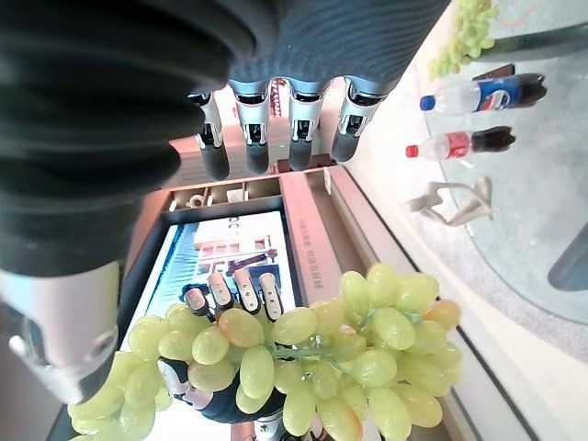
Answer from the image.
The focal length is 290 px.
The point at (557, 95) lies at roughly 51.9 centimetres from the camera.
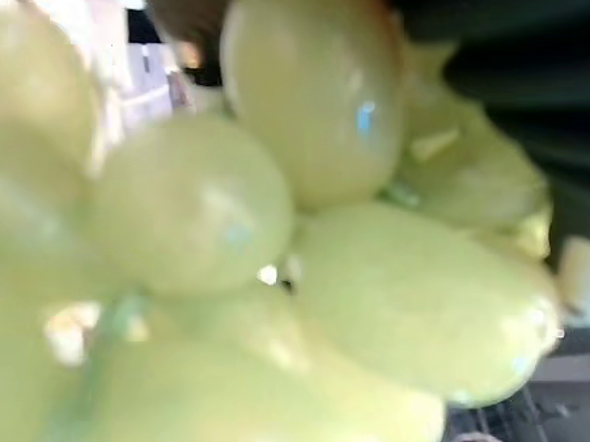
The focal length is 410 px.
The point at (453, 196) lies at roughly 7.4 centimetres from the camera.
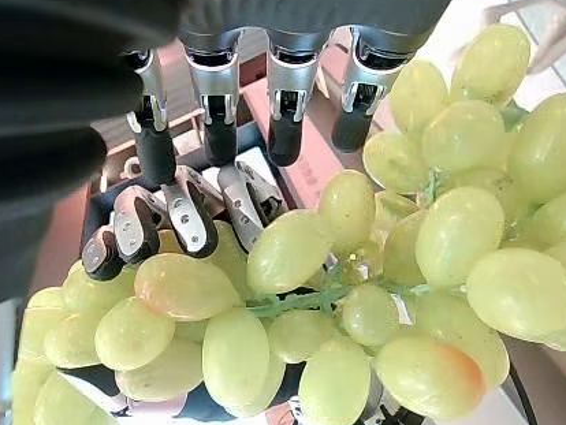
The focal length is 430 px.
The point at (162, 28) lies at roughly 7.1 centimetres from the camera.
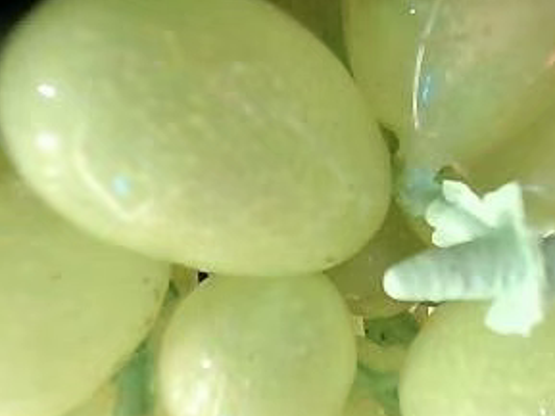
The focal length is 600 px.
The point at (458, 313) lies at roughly 6.4 centimetres from the camera.
